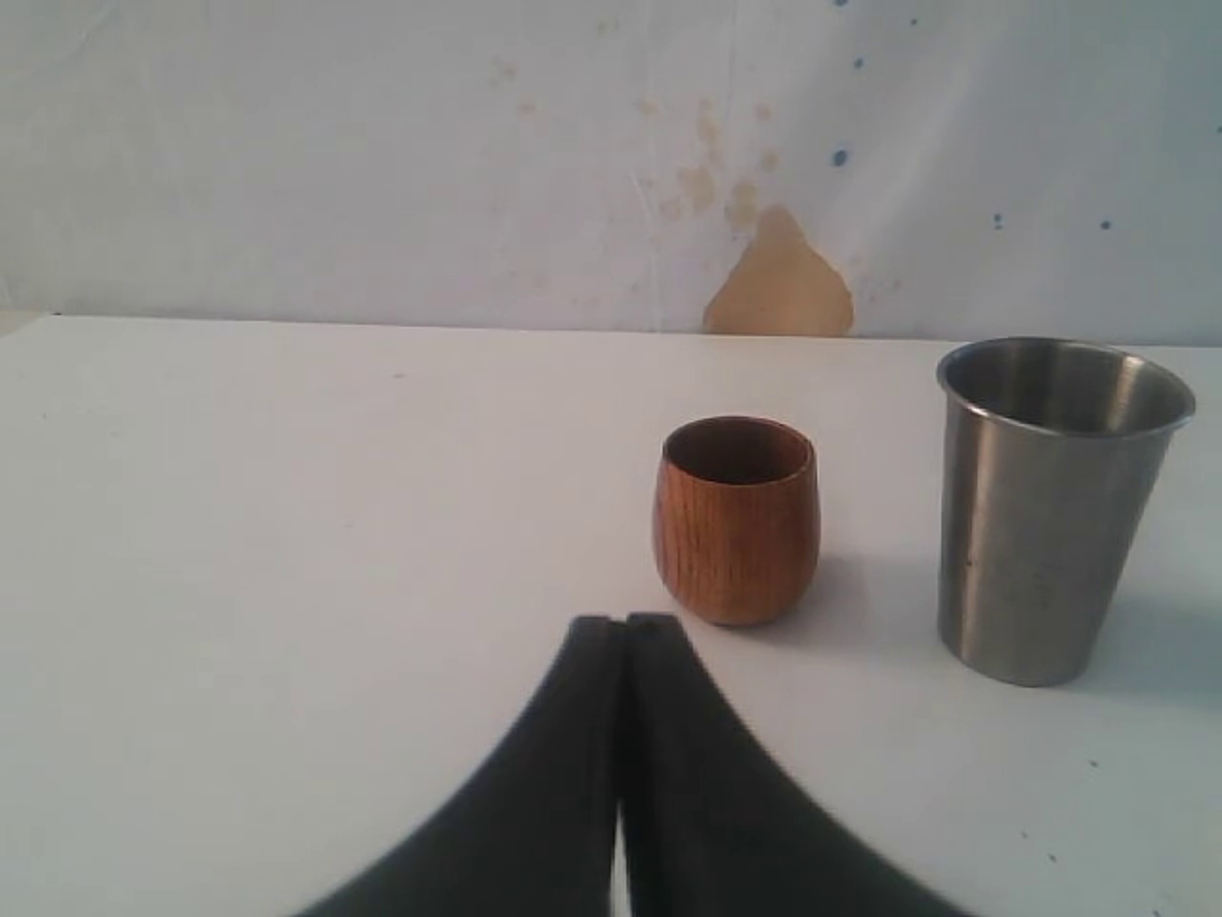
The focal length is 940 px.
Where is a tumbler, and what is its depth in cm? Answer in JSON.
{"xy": [1049, 505], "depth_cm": 34.5}
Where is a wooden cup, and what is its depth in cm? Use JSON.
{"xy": [739, 522], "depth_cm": 39.5}
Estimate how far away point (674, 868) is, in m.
0.07
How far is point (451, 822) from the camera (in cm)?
7.2
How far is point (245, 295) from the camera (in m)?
0.75
